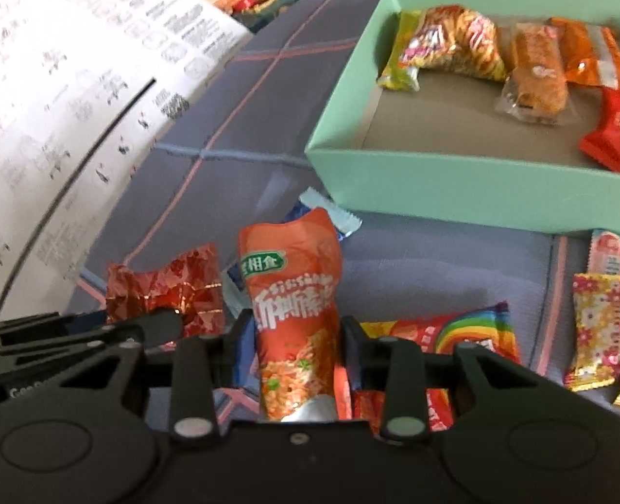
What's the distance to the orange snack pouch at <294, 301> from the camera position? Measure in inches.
5.6 inches

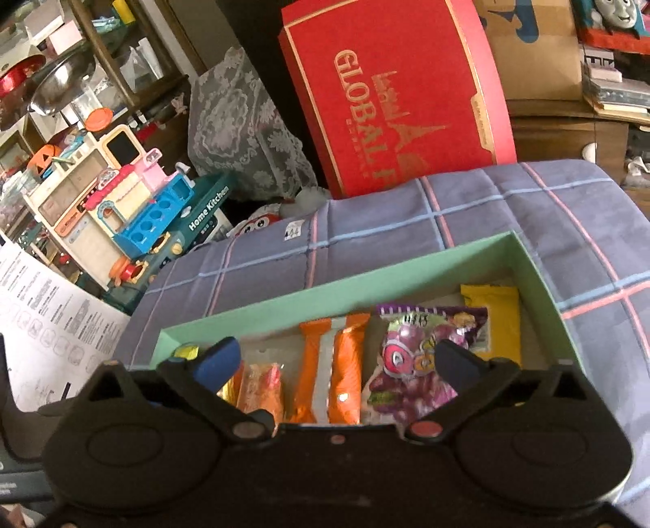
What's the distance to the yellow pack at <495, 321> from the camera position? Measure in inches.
8.4 inches

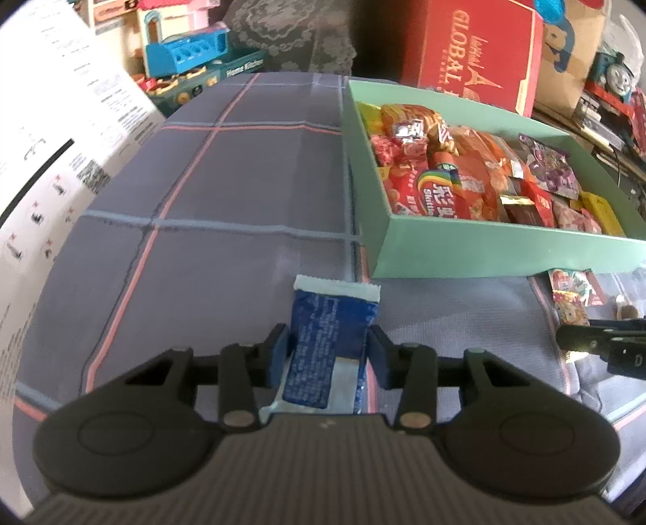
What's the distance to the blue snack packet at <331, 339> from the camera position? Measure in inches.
5.5 inches

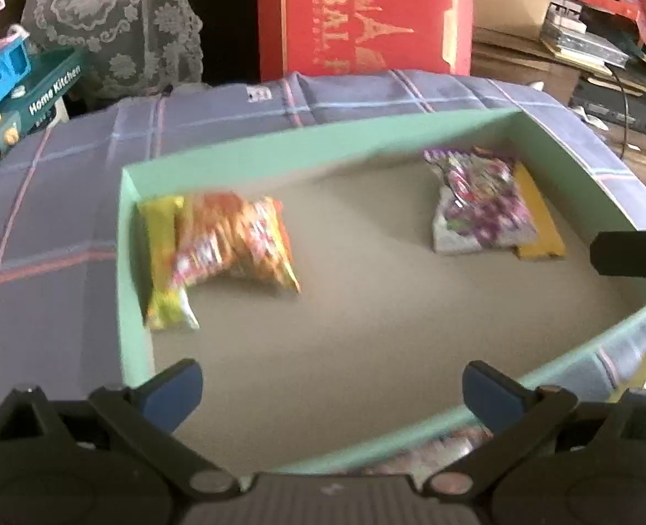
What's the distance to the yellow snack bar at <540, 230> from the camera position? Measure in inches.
12.7 inches

